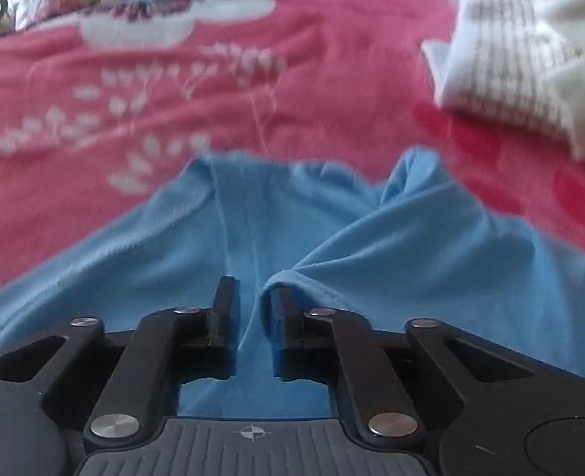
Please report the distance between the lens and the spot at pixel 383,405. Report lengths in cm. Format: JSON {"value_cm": 7.2}
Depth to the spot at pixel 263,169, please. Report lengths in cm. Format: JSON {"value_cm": 24.3}
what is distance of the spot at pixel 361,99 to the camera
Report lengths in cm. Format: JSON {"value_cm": 31.3}
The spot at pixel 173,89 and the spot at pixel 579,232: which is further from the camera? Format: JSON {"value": "spot at pixel 173,89"}
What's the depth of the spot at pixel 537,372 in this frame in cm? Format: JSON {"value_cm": 7.6}
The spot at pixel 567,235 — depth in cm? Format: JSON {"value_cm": 24.7}
